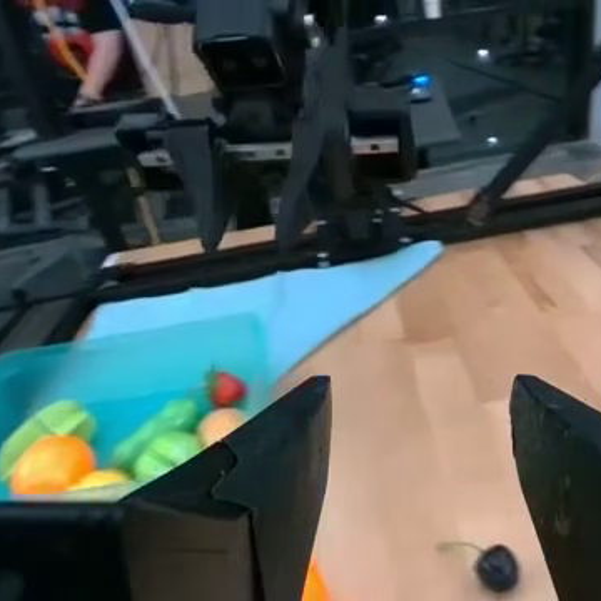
(1) Taking the orange located at x=57, y=461 as reference, does the red strawberry located at x=227, y=389 lie to the right or left of it in the picture?
Solution: Right
(2) If the gripper has to get away from the orange located at x=57, y=461, which way should it move vertically in the image, down or up?
Solution: Up
